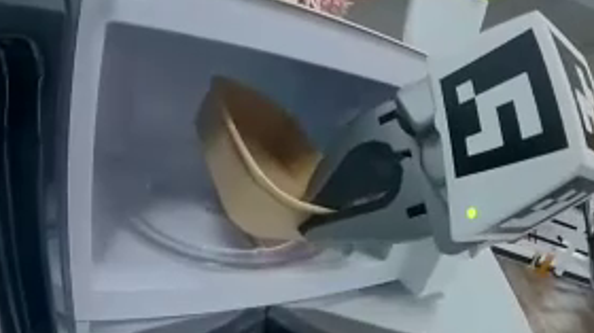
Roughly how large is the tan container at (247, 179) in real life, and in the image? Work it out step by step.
Actual size ~ 14.4 cm
Edges: (233, 81), (293, 238)
Size in the image = sqrt((293 - 233)**2 + (238 - 81)**2) = 168 px
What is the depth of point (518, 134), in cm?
10.6
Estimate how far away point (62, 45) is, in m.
0.113
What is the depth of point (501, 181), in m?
0.112
